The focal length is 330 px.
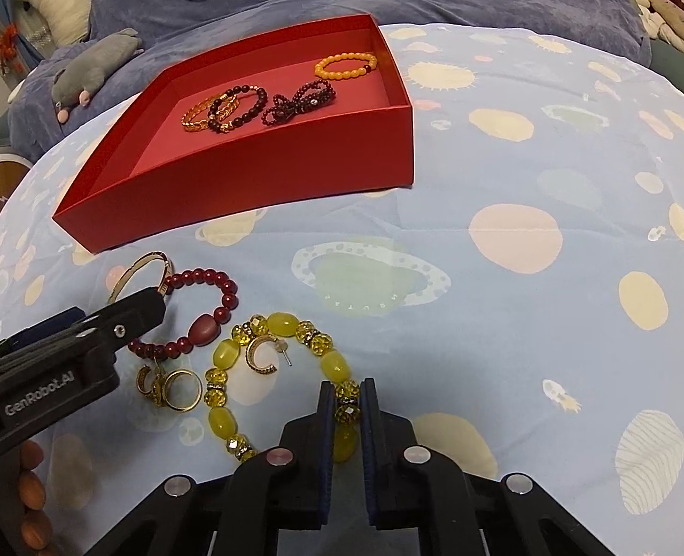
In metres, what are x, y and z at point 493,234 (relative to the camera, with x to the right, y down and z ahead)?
(0.074, -0.022, 0.150)

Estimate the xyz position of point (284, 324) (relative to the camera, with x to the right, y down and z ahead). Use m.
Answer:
(-0.025, 0.020, 0.143)

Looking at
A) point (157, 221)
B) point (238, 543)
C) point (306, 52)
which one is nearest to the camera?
point (238, 543)

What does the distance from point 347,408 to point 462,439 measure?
0.149ft

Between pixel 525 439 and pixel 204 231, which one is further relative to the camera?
pixel 204 231

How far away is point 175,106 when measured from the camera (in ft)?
1.05

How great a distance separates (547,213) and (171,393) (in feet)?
0.70

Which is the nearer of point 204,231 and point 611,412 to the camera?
point 611,412

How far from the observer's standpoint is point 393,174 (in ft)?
0.55

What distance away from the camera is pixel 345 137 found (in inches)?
5.75

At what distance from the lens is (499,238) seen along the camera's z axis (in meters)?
0.15

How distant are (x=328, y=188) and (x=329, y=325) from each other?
0.251 ft

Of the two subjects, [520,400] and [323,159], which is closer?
[520,400]

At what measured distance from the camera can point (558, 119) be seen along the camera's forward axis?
0.20 m

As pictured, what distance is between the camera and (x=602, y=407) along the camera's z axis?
0.320 feet

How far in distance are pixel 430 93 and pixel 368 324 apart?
203 mm

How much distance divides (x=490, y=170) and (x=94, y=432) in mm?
272

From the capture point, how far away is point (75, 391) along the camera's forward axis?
7.5cm

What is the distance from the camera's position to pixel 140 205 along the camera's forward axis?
6.71 inches

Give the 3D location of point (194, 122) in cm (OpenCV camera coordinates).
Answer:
(-13.4, -14.5, 25.9)

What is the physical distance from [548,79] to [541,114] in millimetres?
89

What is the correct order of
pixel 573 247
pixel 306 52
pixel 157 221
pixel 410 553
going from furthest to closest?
pixel 306 52 > pixel 157 221 > pixel 573 247 > pixel 410 553

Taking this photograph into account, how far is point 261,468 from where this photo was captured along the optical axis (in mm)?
66
